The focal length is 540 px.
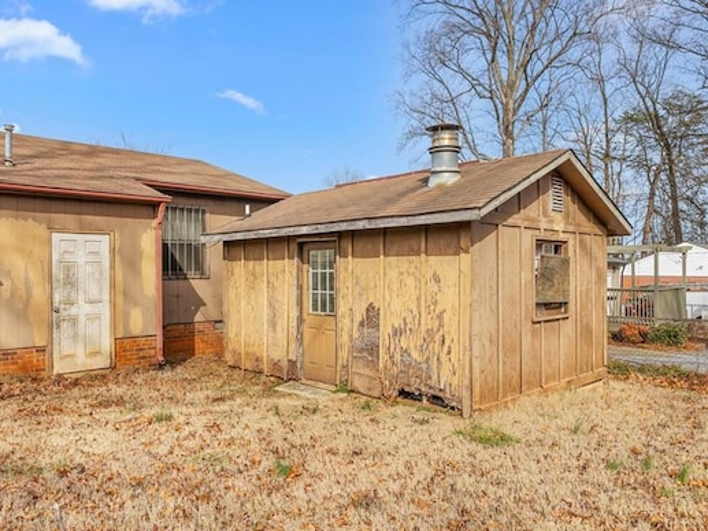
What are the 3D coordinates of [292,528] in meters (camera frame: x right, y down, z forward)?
(-0.44, 1.87, 3.82)

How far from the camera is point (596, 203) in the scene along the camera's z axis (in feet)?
28.7

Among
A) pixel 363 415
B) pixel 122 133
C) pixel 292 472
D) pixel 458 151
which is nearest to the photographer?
pixel 292 472

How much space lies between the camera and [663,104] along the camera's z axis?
88.9ft

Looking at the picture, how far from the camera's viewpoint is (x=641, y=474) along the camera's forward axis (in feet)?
16.1

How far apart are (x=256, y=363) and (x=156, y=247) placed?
111 inches

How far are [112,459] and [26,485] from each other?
81cm

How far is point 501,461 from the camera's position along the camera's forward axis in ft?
17.0

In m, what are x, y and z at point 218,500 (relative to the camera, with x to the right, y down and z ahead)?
(-1.08, 1.87, 4.28)

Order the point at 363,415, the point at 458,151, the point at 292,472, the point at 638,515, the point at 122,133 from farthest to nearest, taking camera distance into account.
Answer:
the point at 122,133 > the point at 458,151 > the point at 363,415 > the point at 292,472 > the point at 638,515

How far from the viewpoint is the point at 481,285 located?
22.3 feet

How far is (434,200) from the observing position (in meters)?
7.19

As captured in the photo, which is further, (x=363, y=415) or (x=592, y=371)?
(x=592, y=371)

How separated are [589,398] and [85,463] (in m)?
6.57

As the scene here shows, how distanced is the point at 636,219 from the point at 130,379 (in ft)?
107

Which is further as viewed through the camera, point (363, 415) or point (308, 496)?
point (363, 415)

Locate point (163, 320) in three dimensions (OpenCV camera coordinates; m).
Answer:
(-3.89, 1.13, 10.90)

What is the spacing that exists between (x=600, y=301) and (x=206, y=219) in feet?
26.2

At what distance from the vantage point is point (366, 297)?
25.9 feet

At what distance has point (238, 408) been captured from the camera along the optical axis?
720cm

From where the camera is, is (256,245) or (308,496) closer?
(308,496)

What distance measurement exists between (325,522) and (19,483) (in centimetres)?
269

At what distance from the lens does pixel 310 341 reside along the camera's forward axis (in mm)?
8813
